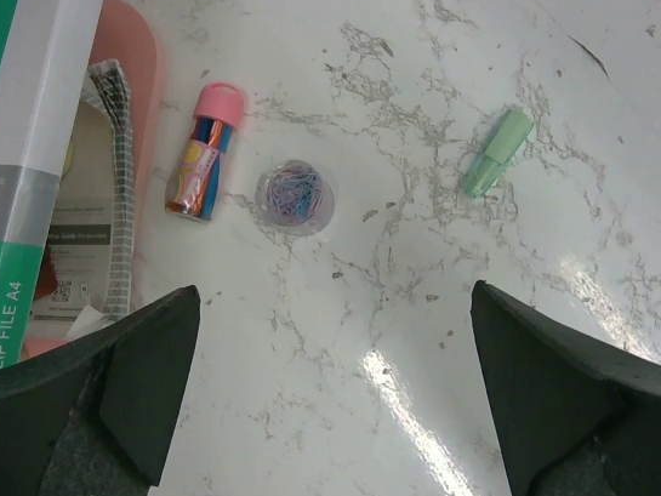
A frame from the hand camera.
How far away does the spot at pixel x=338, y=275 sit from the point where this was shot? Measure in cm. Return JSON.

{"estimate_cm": 43.1}

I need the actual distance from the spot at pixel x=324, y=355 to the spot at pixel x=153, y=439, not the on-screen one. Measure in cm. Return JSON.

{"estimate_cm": 31.5}

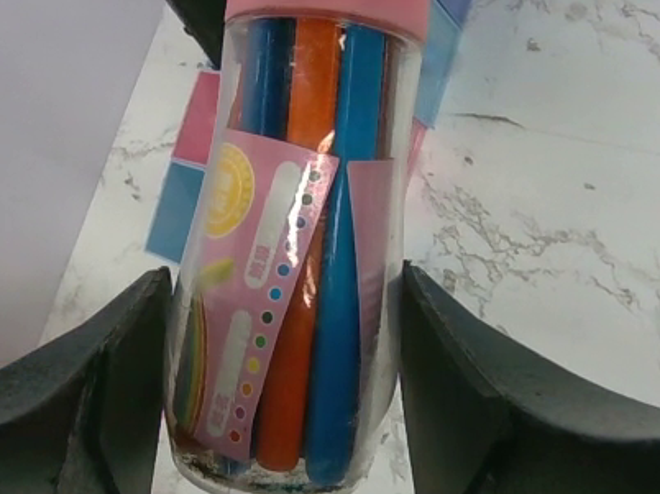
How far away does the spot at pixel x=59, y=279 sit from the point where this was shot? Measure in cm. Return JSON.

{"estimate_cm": 65.9}

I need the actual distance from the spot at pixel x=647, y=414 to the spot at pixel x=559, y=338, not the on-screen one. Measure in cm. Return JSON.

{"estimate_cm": 32.4}

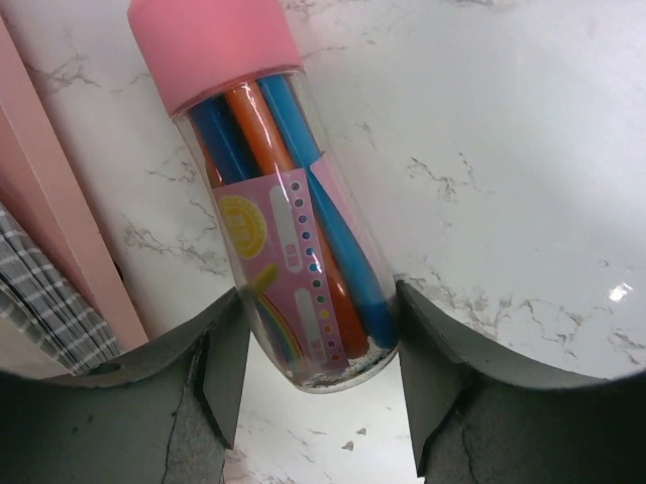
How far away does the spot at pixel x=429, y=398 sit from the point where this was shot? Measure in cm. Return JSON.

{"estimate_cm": 10.0}

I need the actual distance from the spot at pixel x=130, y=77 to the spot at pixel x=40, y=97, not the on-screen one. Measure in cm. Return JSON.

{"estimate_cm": 5.0}

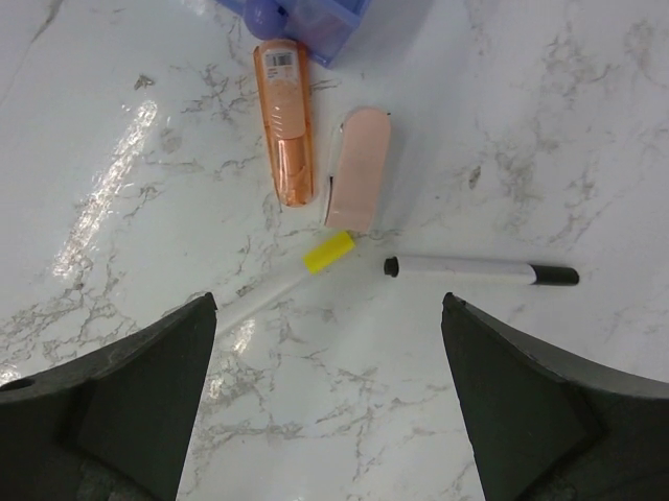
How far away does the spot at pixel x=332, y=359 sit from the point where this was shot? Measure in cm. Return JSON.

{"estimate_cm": 25.7}

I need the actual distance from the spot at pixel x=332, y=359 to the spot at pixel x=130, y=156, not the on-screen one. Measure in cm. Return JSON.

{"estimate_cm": 16.7}

